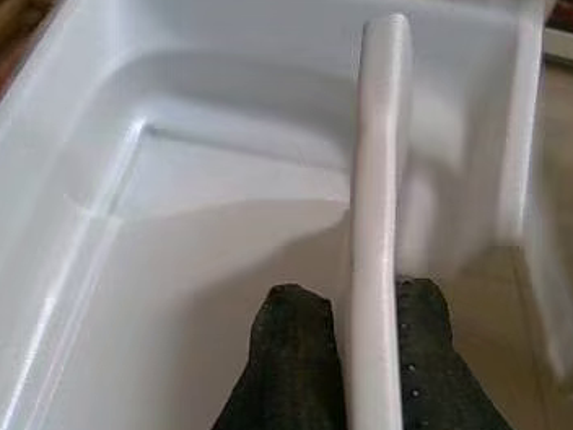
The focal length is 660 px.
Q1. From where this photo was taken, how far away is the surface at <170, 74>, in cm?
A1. 18.0 centimeters.

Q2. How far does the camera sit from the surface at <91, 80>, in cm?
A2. 17.4 centimeters.

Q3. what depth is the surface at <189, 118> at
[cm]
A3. 18.5 centimeters.

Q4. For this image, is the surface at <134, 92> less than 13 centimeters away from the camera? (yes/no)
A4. No.

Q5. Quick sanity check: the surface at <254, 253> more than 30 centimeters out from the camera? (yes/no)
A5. No.

